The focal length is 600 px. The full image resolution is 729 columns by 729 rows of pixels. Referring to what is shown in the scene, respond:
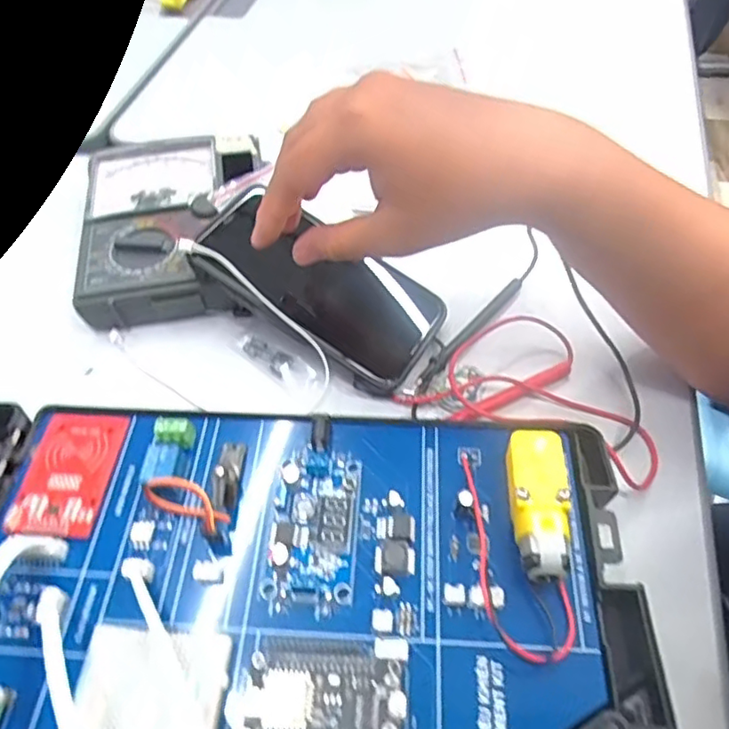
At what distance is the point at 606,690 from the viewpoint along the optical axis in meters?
0.232

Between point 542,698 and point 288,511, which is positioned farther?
point 288,511

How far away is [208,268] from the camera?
13.77 inches

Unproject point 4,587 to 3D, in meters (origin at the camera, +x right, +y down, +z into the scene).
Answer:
(-0.155, 0.096, 0.257)

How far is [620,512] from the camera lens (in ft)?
1.021

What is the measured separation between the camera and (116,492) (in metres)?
0.283

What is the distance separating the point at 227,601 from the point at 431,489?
0.337 ft

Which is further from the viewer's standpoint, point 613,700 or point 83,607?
point 83,607

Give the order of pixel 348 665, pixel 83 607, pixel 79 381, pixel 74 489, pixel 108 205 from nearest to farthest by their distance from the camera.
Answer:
pixel 348 665, pixel 83 607, pixel 74 489, pixel 79 381, pixel 108 205

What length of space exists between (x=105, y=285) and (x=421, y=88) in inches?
8.87

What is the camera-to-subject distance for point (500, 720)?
0.227 m

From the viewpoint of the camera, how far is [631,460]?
32.9 centimetres

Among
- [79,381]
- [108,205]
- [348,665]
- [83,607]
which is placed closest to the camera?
[348,665]

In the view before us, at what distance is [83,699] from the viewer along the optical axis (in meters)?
0.228

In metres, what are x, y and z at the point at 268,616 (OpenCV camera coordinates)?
(-0.040, 0.105, 0.250)

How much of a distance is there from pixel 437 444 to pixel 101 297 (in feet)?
0.729

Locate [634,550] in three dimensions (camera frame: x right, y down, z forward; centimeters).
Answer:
(13.3, 9.2, 29.5)

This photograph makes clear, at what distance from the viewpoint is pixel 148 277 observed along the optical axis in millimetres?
369

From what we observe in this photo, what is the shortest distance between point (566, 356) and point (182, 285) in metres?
0.239

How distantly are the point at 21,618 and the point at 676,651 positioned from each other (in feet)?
0.939

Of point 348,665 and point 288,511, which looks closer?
point 348,665

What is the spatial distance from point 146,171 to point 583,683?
409 mm

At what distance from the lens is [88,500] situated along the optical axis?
27.9cm
